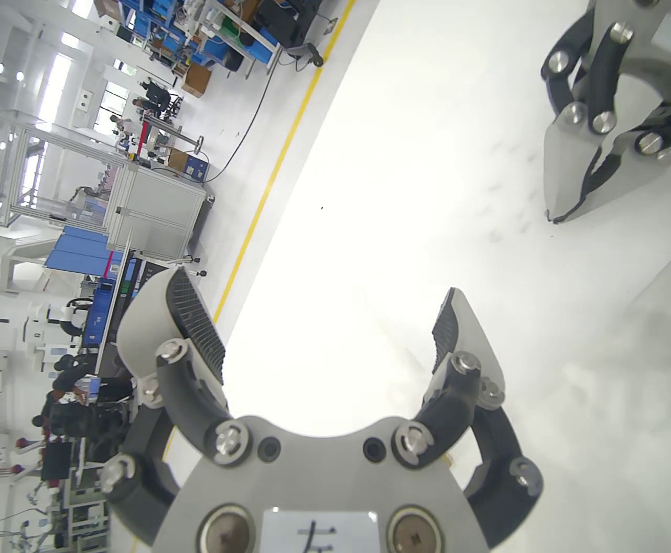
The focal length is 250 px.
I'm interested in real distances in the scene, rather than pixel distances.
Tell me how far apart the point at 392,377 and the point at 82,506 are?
6388mm

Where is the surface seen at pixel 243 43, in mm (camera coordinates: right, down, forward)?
(-839, -2360, 2384)

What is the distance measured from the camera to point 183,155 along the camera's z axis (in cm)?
323.2

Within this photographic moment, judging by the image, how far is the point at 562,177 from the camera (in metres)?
0.150

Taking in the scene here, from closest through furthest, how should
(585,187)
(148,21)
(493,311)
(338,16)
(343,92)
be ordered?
(585,187) → (493,311) → (343,92) → (338,16) → (148,21)

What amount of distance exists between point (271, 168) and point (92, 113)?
5615mm

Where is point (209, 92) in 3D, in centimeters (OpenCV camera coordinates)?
(-207.3, -326.6, 425.5)

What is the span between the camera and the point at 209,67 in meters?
4.618

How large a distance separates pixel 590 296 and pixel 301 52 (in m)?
2.357

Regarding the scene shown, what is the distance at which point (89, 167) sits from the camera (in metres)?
2.573

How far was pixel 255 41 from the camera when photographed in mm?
2379

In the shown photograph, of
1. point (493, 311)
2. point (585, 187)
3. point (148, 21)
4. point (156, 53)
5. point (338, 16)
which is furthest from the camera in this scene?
point (156, 53)

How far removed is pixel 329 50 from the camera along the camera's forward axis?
1729 mm

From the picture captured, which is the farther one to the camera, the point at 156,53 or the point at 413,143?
the point at 156,53

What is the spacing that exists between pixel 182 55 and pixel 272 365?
6648mm

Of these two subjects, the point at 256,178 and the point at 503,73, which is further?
the point at 256,178

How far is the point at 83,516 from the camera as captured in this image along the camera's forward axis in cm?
360.5

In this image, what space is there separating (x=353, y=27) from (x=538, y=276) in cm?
219.2

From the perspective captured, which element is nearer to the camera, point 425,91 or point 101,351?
point 425,91

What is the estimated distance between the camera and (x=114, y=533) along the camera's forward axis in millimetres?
3460

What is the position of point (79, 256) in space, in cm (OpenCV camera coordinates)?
(-585.4, -50.3, 561.6)

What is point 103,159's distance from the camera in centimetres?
226.7

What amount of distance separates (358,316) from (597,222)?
0.216 metres
